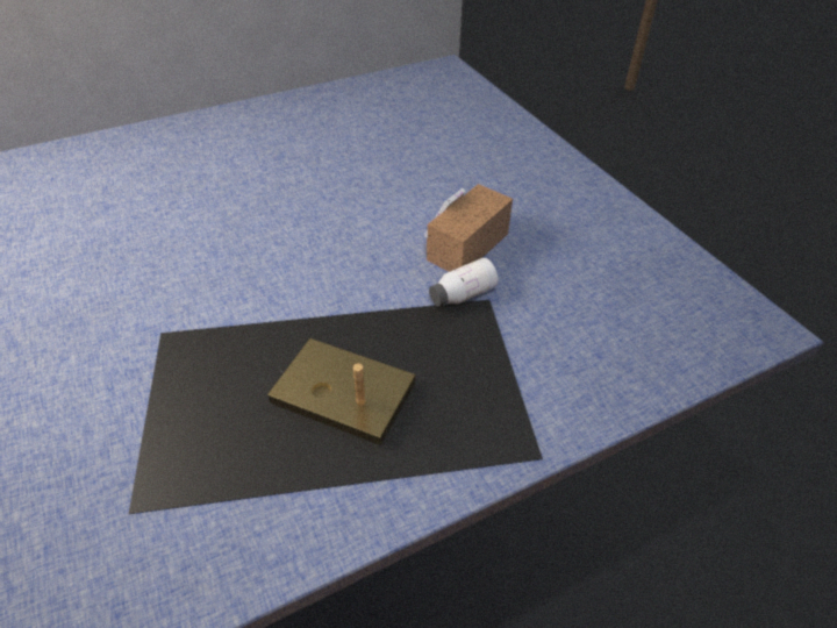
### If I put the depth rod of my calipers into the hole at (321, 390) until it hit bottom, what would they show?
0.8 cm

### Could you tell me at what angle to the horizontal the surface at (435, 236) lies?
89°

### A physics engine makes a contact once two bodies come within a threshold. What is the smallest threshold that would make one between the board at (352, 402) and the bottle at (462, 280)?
12.8 cm

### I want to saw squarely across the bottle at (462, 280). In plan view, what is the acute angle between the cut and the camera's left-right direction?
57°

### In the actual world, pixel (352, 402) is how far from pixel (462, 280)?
23.9 cm

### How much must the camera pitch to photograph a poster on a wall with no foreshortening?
45°

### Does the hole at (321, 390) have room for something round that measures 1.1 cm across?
yes

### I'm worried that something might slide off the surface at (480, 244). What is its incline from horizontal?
90°

